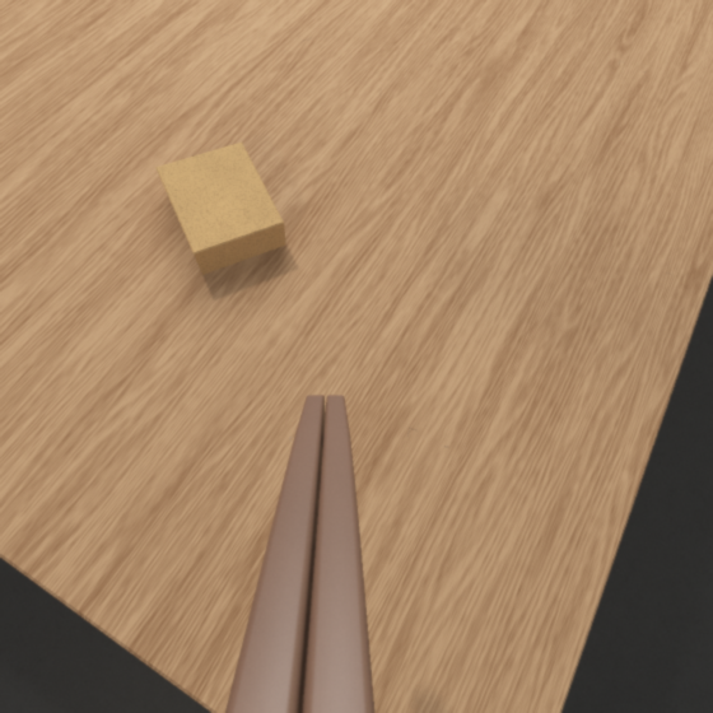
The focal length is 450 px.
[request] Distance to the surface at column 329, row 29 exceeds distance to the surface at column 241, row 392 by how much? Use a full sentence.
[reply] Taking the surface at column 241, row 392 as the reference, the surface at column 329, row 29 is farther away by 4.5 inches.
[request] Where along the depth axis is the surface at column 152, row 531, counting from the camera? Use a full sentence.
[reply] From where the picture was taken, the surface at column 152, row 531 is about 9.4 inches away.
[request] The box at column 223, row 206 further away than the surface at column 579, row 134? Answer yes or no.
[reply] no
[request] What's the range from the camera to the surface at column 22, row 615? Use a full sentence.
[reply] From the lens, the surface at column 22, row 615 is about 32.6 inches away.
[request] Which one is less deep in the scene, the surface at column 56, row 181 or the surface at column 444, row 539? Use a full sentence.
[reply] Comparing the surface at column 56, row 181 and the surface at column 444, row 539, the smaller distance from the camera belongs to the surface at column 444, row 539.
